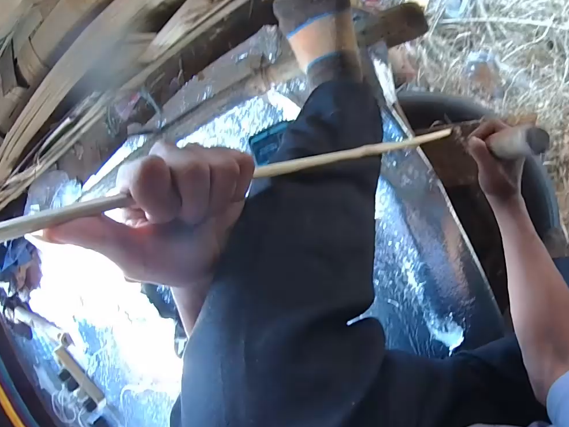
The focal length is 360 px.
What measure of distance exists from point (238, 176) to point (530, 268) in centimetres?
33.3

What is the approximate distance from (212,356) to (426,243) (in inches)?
15.54

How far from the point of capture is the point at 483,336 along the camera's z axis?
0.456m

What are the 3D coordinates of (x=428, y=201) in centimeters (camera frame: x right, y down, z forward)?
(20.0, -1.7, 46.5)

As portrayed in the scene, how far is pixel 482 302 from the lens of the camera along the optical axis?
0.458m

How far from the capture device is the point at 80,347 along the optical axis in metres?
0.894

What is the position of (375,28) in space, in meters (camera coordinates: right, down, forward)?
(0.117, -0.273, 0.458)

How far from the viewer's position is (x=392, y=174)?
0.480m

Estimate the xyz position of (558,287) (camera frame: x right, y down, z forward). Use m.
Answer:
(0.292, 0.083, 0.295)

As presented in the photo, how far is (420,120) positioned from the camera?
639 mm

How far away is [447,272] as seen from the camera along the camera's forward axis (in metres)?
0.464

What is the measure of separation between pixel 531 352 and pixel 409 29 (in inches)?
18.54

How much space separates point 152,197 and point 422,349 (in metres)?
0.488

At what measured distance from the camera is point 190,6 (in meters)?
0.421

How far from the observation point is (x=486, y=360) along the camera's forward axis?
376 mm

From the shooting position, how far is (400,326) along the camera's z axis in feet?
1.658
